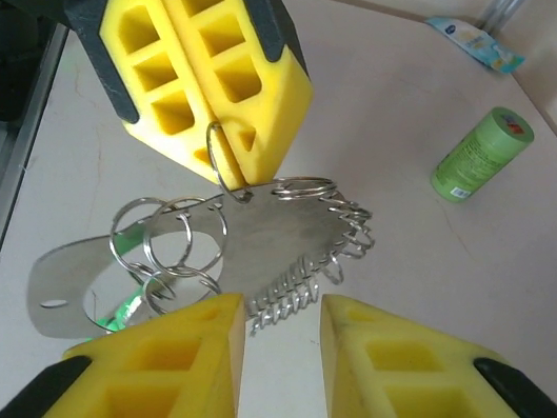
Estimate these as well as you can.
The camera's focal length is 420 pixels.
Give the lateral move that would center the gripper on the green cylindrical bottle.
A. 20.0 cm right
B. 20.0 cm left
A
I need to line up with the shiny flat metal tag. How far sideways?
0.4 cm left
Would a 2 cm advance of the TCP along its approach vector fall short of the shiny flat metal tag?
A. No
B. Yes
B
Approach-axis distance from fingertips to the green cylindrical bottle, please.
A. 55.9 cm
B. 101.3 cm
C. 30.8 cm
C
